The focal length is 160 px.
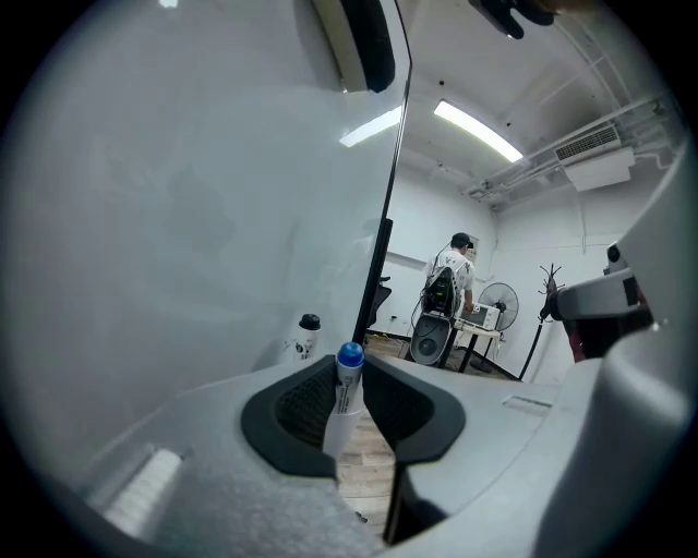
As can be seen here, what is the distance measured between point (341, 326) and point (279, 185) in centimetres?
20.1

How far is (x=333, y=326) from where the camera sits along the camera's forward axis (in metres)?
0.207

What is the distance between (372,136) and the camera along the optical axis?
0.562 ft

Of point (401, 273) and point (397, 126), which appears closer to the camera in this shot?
point (397, 126)

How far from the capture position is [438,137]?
1908 mm

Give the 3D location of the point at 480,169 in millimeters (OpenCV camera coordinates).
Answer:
(2348, -1921, 2150)

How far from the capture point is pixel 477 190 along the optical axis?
2426 mm

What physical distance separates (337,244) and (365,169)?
104 millimetres

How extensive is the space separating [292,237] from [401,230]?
9.349ft

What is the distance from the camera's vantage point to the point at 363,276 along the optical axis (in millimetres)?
274

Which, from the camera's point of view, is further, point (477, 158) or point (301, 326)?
point (477, 158)

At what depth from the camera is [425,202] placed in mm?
2647

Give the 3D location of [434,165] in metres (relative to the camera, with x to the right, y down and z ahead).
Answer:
(1.461, -1.909, 2.298)

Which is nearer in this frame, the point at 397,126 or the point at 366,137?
the point at 366,137

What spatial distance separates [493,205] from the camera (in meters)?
2.706

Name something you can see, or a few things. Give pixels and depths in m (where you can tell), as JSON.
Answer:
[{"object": "blue cap", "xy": [350, 355], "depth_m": 0.096}, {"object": "small white bottle", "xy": [307, 337], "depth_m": 0.114}, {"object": "person", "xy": [464, 271]}]

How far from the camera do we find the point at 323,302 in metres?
0.168

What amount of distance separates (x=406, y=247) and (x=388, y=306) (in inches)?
41.95
